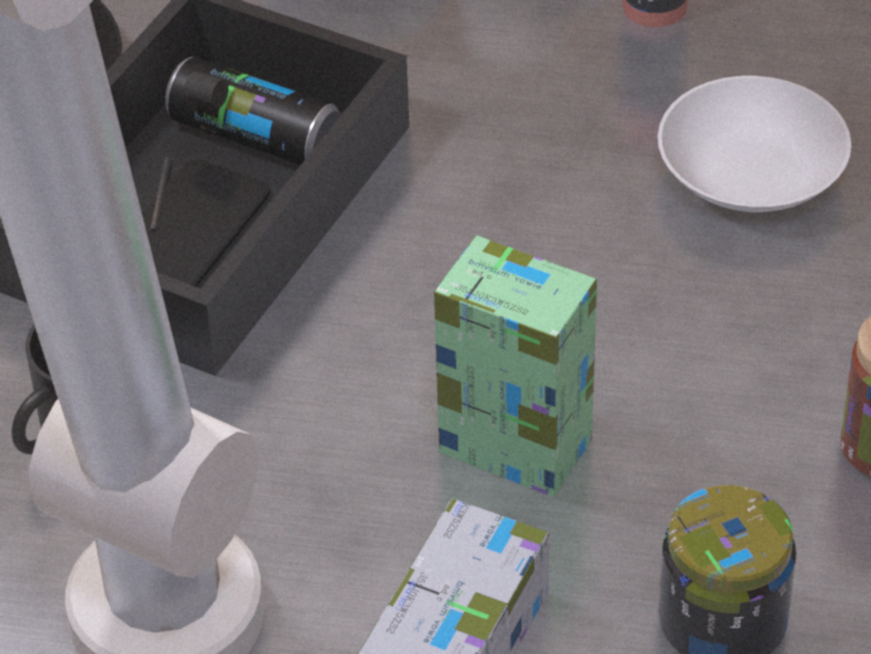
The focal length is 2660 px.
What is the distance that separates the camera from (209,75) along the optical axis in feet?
6.78

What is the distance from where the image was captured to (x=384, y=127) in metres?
2.08

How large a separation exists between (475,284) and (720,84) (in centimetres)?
41.6

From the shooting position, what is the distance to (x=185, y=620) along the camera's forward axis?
174.4 cm

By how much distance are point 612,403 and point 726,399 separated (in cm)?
8.2

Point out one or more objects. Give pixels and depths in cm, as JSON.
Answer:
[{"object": "cap", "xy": [206, 89], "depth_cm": 205.6}, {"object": "bowl", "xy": [754, 143], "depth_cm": 209.8}]

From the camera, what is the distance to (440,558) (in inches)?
68.60

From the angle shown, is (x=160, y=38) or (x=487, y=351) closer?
(x=487, y=351)

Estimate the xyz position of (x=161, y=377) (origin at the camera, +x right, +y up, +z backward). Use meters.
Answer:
(-0.162, -0.030, -1.574)

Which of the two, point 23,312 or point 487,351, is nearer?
point 487,351

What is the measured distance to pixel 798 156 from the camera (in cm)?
208.6

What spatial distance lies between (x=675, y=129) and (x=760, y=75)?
0.389ft

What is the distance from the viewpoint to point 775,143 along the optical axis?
6.881 feet

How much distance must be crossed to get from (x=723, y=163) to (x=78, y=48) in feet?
2.73

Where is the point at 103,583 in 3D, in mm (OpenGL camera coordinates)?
(-218, -169, -1753)

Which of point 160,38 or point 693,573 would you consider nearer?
point 693,573

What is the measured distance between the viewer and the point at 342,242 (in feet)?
6.69

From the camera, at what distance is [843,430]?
1.87 meters
